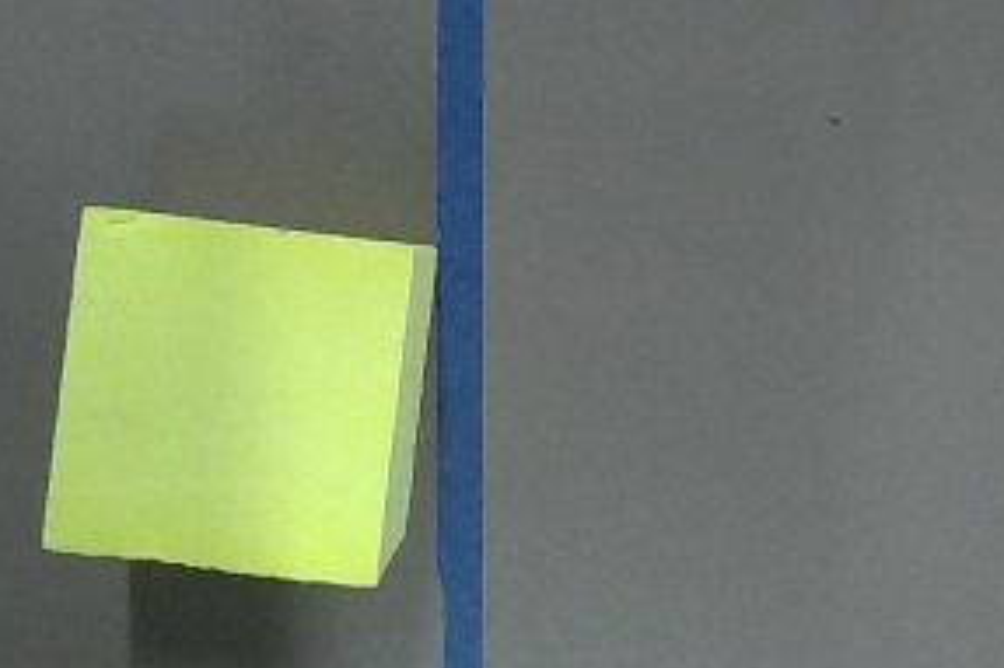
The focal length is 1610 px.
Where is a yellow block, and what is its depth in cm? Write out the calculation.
Location: (232, 393)
Edges: (220, 570), (260, 230)
Apparent size = √((260 - 220)² + (570 - 230)²) = 342 px
Actual size ≈ 6.1 cm
Distance from the camera = focal length × actual size / apparent size = 1610 × 6.1 / 342 = 28.7 cm
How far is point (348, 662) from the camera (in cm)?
35.0
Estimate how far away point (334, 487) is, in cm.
28.8
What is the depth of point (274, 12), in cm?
35.0
